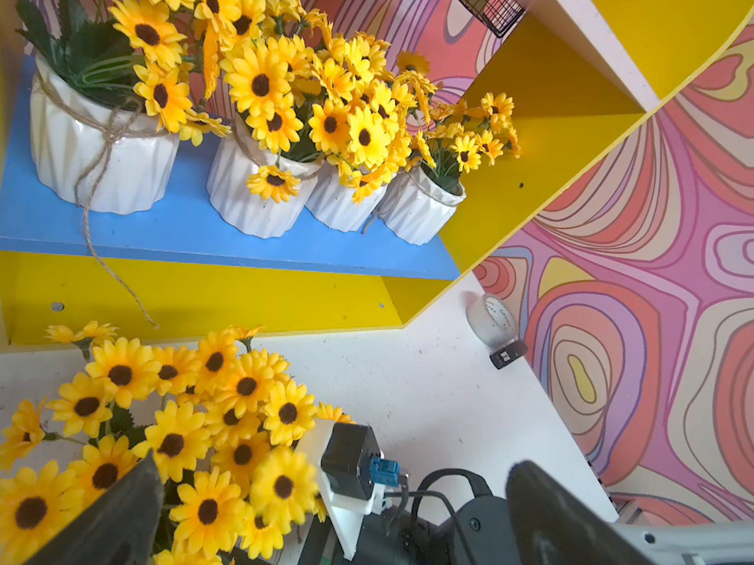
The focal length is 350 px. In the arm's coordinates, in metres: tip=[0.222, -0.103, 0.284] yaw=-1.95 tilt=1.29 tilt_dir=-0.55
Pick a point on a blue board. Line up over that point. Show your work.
Blue board: pixel (180, 233)
Where the gripper would land: (199, 556)
Gap right in the image ≈ -0.067 m
Gap up in the image ≈ 0.195 m
Image right, in the arm's axes = (cos(yaw), sin(yaw)) = (cos(-1.95), sin(-1.95)) = (-0.370, -0.929)
Image up, in the arm's axes = (-sin(yaw), cos(yaw)) = (0.929, -0.370)
Move = gap right * image right + gap up * image up = -0.067 * (-0.370, -0.929) + 0.195 * (0.929, -0.370) = (0.206, -0.010) m
Target = tip + move = (0.222, -0.103) + (0.206, -0.010) = (0.428, -0.113) m
Distance to move = sqrt(0.206^2 + (-0.010)^2) = 0.206 m
Lined up to begin with (within 0.02 m)? 0.206 >= 0.02, so no
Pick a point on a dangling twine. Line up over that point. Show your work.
Dangling twine: pixel (113, 132)
Where the gripper would land: (199, 556)
Gap right in the image ≈ -0.120 m
Gap up in the image ≈ 0.185 m
Image right, in the arm's axes = (cos(yaw), sin(yaw)) = (cos(-1.95), sin(-1.95)) = (-0.370, -0.929)
Image up, in the arm's axes = (-sin(yaw), cos(yaw)) = (0.929, -0.370)
Move = gap right * image right + gap up * image up = -0.120 * (-0.370, -0.929) + 0.185 * (0.929, -0.370) = (0.216, 0.043) m
Target = tip + move = (0.222, -0.103) + (0.216, 0.043) = (0.438, -0.060) m
Distance to move = sqrt(0.216^2 + 0.043^2) = 0.220 m
Lined up to begin with (within 0.02 m)? 0.220 >= 0.02, so no
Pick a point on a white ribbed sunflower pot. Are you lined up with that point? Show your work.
White ribbed sunflower pot: pixel (419, 204)
Where the gripper would land: (199, 556)
Gap right in the image ≈ 0.167 m
Gap up in the image ≈ 0.335 m
Image right, in the arm's axes = (cos(yaw), sin(yaw)) = (cos(-1.95), sin(-1.95)) = (-0.370, -0.929)
Image up, in the arm's axes = (-sin(yaw), cos(yaw)) = (0.929, -0.370)
Move = gap right * image right + gap up * image up = 0.167 * (-0.370, -0.929) + 0.335 * (0.929, -0.370) = (0.249, -0.279) m
Target = tip + move = (0.222, -0.103) + (0.249, -0.279) = (0.471, -0.382) m
Distance to move = sqrt(0.249^2 + (-0.279)^2) = 0.374 m
Lined up (within 0.02 m)? 0.374 >= 0.02, so no
